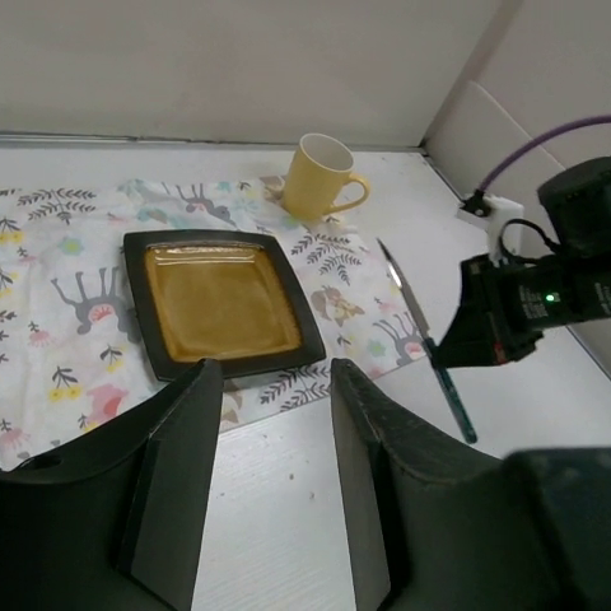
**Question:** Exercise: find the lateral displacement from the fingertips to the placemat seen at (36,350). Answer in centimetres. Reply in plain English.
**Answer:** The horizontal offset in the image from the tool tip to the placemat seen at (36,350) is 23.2 centimetres left.

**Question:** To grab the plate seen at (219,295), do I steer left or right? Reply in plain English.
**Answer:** To reach the plate seen at (219,295), the hand has to go left.

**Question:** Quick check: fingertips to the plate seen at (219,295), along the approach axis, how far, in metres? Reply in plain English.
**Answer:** Along the tool axis, the plate seen at (219,295) sits beyond the tool tip by 0.297 metres.

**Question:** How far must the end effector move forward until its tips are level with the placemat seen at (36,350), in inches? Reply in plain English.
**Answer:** Measured along the approach axis, the fingertips are short of the placemat seen at (36,350) by 7.1 inches.

